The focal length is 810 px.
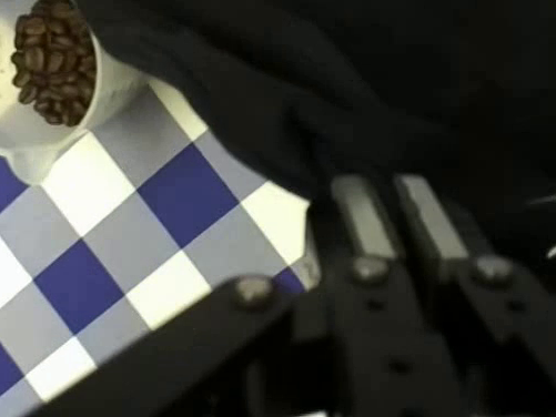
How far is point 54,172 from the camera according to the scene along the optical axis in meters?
0.44

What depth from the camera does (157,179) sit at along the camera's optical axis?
0.42m

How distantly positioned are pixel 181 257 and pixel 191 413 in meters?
0.33

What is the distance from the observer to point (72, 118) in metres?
0.38

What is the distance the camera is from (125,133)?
16.65 inches

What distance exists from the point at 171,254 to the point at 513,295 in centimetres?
32.0

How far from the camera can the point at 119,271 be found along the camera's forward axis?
1.450ft

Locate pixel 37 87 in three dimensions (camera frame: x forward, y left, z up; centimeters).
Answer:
(38.4, 11.7, 5.9)

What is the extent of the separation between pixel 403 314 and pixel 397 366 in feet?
0.06

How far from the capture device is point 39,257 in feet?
1.49

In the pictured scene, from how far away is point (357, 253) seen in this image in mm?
142

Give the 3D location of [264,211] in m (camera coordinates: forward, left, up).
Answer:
(0.414, 0.007, -0.001)

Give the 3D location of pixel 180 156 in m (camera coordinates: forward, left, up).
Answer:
(0.419, 0.051, 0.027)

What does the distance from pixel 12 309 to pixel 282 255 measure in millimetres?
165

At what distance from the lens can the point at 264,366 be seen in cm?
12.0

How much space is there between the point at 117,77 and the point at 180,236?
0.351ft

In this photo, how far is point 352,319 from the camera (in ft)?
0.37
